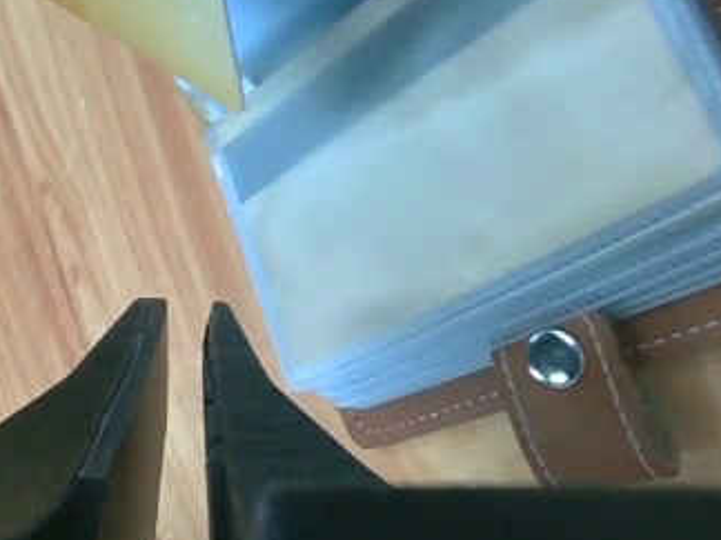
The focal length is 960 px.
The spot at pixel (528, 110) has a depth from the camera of 15.0 centimeters.
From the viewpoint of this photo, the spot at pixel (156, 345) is 12.7 centimeters away.
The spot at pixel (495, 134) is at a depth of 15.4 centimeters.
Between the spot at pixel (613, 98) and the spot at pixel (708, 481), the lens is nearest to the spot at pixel (613, 98).
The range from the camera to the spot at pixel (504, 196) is 15.5 centimeters.
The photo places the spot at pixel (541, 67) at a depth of 14.8 centimeters.
